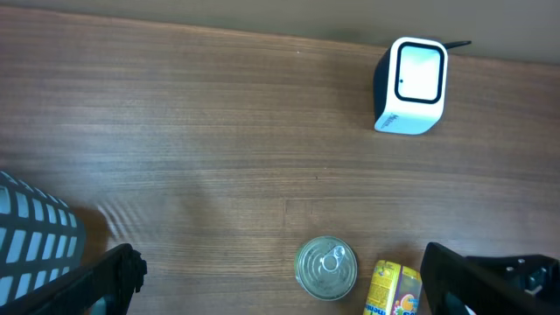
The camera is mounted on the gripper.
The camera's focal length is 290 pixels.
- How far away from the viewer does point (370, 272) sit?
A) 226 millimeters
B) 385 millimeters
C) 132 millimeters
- B)
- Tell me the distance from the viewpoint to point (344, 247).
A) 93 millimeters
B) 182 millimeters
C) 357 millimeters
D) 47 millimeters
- C)
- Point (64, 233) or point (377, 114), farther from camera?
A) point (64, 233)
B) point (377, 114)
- B)
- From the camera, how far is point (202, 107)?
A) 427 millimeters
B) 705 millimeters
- A)
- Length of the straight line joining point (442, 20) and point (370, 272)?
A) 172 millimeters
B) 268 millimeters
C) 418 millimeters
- C)
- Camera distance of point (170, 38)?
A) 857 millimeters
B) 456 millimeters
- B)
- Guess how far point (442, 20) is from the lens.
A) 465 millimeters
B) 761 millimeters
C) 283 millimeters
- A)
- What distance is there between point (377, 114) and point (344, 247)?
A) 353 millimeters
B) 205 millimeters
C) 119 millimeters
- B)
